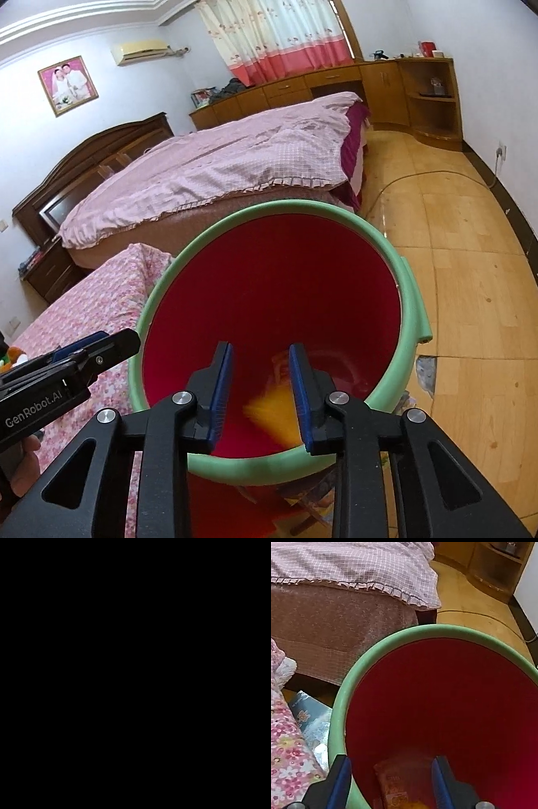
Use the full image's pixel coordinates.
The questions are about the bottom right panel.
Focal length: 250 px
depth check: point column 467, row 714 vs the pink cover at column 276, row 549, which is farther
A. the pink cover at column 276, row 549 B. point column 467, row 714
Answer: A.
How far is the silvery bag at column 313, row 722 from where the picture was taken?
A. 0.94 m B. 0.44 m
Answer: B.
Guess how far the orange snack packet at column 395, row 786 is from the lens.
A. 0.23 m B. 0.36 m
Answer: B.
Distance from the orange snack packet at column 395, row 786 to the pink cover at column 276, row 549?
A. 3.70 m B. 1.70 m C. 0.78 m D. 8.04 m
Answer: C.
